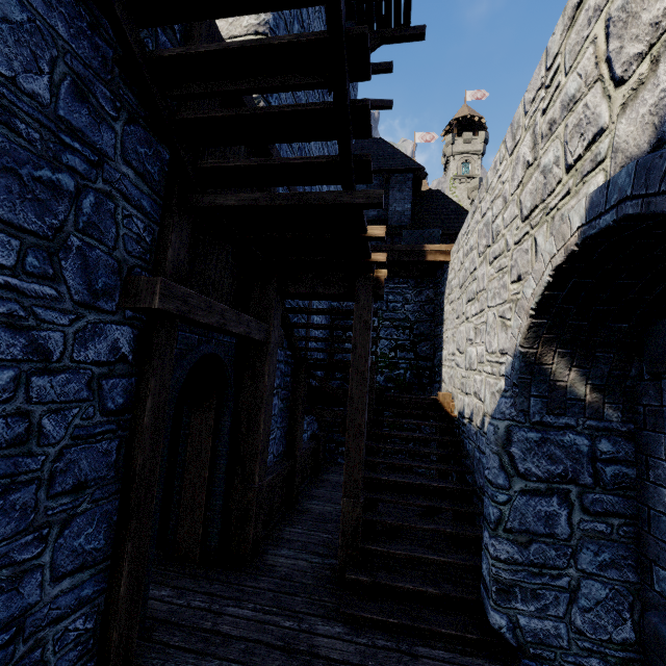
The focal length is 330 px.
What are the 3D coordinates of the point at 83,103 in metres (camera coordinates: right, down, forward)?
(-1.67, -1.53, 2.23)

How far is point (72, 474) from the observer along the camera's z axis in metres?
2.27

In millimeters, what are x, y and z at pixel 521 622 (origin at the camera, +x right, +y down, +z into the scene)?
(1816, 2786, 3201)

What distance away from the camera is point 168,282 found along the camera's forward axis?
2.63 m

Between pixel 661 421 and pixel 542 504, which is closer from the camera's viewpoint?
pixel 661 421

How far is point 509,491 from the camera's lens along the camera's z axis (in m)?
3.38

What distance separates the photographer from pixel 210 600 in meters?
3.70

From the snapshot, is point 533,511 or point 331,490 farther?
point 331,490

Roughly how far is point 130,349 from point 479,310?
192 inches

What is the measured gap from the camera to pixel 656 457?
9.77 ft

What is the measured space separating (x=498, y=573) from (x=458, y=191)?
62.1m

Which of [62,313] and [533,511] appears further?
[533,511]

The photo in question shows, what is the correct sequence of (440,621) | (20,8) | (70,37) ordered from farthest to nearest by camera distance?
(440,621)
(70,37)
(20,8)

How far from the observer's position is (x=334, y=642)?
3.24 m

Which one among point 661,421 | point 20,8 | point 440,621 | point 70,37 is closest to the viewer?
point 20,8

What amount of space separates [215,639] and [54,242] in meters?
3.71

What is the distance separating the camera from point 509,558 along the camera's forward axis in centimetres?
330

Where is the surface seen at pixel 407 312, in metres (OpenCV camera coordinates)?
(2.31, -0.63, 10.32)

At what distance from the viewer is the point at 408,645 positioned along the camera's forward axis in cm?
327

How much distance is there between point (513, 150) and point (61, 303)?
16.1 ft

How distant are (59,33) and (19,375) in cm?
209

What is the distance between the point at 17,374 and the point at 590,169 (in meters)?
3.98

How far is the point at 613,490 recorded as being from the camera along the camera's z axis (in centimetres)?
322
